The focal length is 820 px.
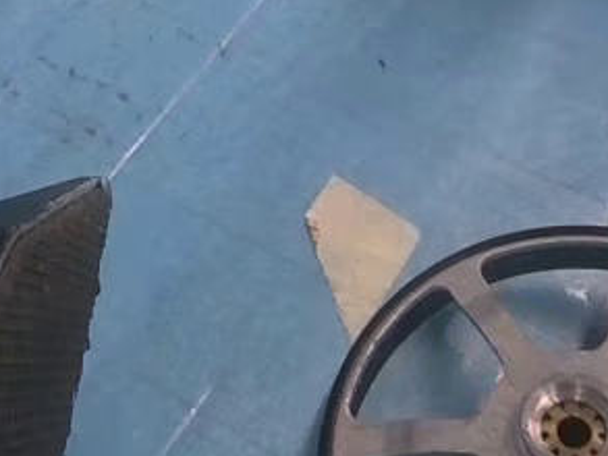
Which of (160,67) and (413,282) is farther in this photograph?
(160,67)

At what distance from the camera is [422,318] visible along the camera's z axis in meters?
0.168

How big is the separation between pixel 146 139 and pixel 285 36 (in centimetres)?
4.6

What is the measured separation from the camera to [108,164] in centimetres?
19.9

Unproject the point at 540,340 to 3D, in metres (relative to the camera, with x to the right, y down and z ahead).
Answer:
(0.048, 0.023, 0.170)

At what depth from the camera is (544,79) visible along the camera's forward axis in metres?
0.201

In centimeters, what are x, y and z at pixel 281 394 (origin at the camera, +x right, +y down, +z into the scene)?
(-0.5, 3.3, 16.9)

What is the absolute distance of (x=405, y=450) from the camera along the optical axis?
0.141 metres

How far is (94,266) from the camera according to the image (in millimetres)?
101

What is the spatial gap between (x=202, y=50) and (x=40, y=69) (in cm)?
4.4

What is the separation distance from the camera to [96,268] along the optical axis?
102 millimetres

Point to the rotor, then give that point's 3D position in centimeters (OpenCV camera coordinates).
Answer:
(548,425), at (3.9, 3.1, 13.5)

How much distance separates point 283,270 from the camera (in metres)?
0.182

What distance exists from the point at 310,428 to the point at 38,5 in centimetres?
14.1

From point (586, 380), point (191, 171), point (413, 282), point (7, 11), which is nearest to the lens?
point (586, 380)

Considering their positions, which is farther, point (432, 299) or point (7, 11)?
point (7, 11)

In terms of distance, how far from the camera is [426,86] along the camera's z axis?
203 mm

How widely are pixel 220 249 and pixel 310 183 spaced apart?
0.026m
